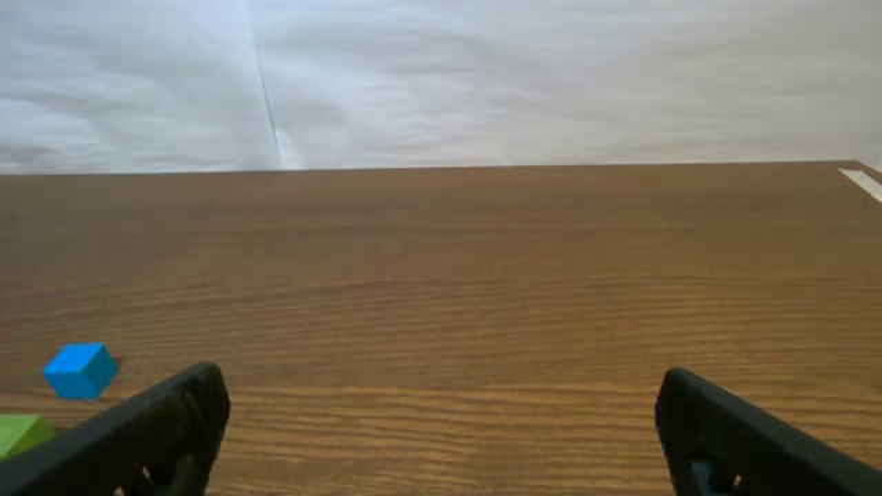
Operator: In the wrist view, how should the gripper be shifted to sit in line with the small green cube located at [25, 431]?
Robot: left 238 mm and down 138 mm
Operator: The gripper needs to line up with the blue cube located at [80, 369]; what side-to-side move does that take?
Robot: left 243 mm
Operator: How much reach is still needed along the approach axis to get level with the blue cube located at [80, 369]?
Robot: 149 mm
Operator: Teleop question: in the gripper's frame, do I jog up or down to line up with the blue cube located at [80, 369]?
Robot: down
